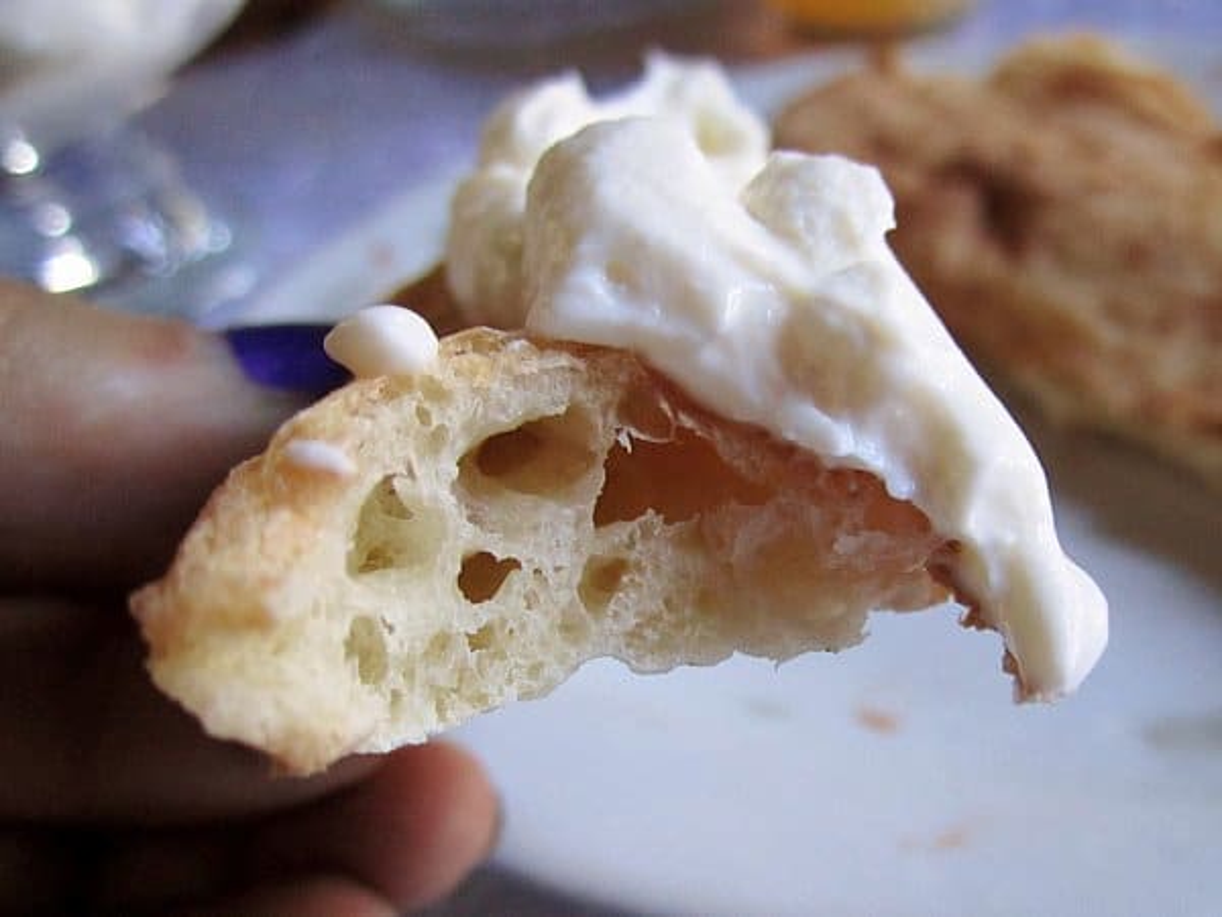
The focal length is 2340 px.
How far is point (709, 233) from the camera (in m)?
0.169
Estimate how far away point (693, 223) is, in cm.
16.9
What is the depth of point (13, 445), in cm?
19.1
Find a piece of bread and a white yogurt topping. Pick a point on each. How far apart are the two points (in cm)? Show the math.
Piece of bread: pixel (506, 549), depth ~ 16.4 cm
White yogurt topping: pixel (776, 335), depth ~ 16.6 cm
Difference in the image plane ~ 2.4 cm
Depth difference = 16.6 - 16.4 = 0.2 cm
Straight-line distance = sqrt(difference in the image plane**2 + depth difference**2) = sqrt(2.4**2 + 0.2**2) = 2.4 cm
